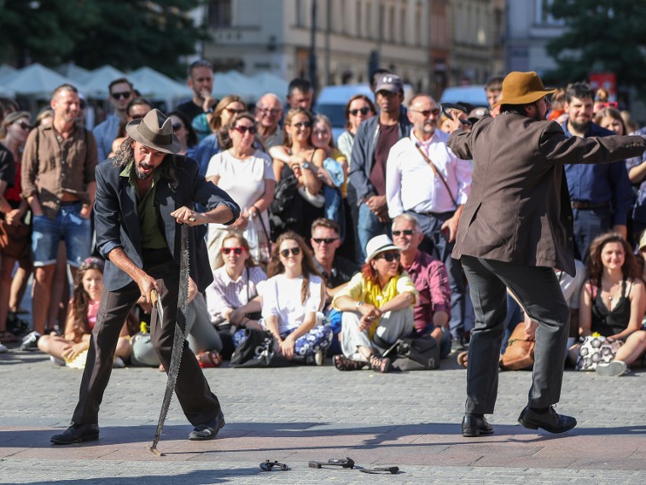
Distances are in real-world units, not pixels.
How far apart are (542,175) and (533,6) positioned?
57.5 meters

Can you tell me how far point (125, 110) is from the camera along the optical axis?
1289 cm

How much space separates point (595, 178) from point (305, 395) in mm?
3104

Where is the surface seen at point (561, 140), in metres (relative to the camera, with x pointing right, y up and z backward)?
(1.25, 0.53, -7.31)

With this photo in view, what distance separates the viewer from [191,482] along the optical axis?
6.57 meters

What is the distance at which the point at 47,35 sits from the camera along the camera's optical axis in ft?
124

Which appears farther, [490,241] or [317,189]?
[317,189]

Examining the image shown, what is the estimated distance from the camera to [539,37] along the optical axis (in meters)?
63.1

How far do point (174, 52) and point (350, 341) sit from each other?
37434 millimetres

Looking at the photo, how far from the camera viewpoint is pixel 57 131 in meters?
12.0

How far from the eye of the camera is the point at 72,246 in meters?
12.0

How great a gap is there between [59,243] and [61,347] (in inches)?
62.5

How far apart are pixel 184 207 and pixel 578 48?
4460 centimetres

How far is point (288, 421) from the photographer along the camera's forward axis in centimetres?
834

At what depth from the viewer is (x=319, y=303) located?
11071mm

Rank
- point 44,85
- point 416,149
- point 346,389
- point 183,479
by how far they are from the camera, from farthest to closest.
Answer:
1. point 44,85
2. point 416,149
3. point 346,389
4. point 183,479

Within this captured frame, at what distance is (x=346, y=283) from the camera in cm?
1187

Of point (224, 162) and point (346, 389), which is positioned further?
point (224, 162)

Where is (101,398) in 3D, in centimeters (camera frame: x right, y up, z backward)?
(-122, -86, -773)

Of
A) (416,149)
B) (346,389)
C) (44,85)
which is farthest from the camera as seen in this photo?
(44,85)

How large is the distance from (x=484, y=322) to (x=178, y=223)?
176cm

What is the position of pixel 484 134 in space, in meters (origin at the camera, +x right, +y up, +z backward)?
(0.88, 0.59, -7.60)

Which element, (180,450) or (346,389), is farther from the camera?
(346,389)
